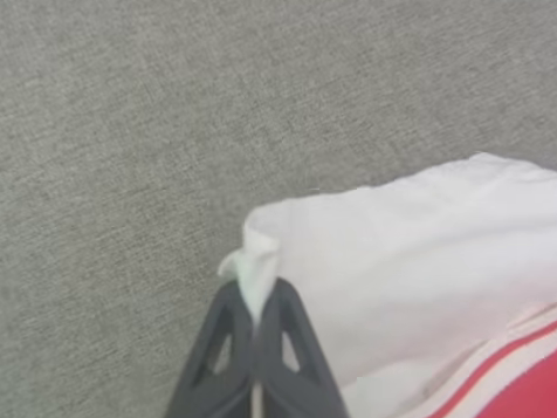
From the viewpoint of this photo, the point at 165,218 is 19 centimetres away.
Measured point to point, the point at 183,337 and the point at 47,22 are 13 centimetres apart.
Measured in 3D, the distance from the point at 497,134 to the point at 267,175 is 9 centimetres.
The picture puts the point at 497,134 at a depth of 21 centimetres.
